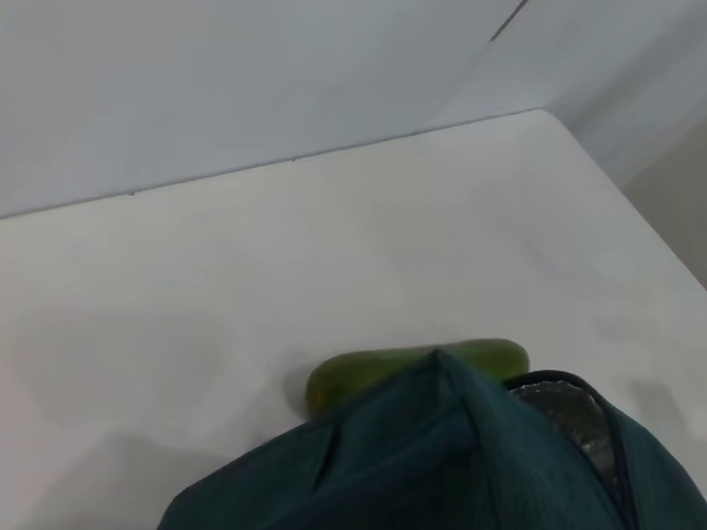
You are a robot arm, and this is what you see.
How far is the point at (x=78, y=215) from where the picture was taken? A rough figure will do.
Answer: 0.43 metres
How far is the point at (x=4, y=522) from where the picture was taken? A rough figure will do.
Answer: 0.32 metres
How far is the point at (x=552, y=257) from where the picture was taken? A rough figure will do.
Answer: 0.66 metres
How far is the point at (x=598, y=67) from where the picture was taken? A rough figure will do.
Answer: 0.80 metres
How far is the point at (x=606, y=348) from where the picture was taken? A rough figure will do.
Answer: 0.63 metres
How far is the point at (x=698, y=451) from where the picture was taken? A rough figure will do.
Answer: 0.61 metres
